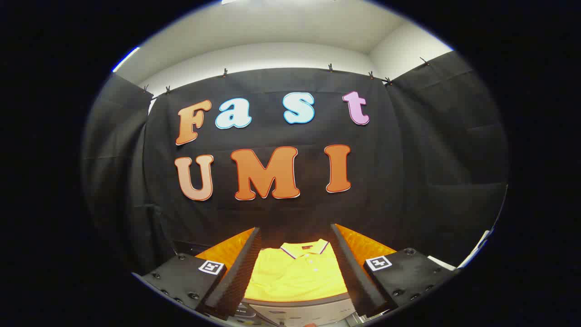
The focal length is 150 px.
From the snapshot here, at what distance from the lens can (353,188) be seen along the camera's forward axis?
0.979 m

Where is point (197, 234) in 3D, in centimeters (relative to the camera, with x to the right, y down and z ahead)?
(-72.4, 55.6, 83.1)

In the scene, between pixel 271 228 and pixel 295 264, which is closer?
pixel 295 264

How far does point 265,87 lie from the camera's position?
37.95 inches

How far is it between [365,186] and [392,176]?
0.293 m

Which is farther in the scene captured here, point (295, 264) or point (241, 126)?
point (241, 126)

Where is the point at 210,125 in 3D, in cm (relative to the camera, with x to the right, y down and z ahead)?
(-60.1, -36.4, 90.1)

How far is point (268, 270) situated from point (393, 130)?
4.610 feet

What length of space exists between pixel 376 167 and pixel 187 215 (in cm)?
147.9

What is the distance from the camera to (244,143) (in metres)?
0.914

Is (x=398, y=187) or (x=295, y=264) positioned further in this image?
(x=398, y=187)

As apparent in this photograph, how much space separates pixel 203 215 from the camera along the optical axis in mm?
851

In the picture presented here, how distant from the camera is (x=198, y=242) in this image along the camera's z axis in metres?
0.824

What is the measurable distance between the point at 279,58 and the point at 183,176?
1.462m

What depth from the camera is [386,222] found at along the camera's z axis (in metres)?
1.005

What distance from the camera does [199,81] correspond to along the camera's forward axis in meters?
0.904

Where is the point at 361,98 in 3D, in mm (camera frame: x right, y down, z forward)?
(576, -701, 1048)

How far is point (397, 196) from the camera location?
1.023 meters

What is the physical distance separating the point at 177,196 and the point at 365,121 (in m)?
1.587

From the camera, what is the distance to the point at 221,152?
89.5 centimetres

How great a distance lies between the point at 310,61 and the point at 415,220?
196.0cm
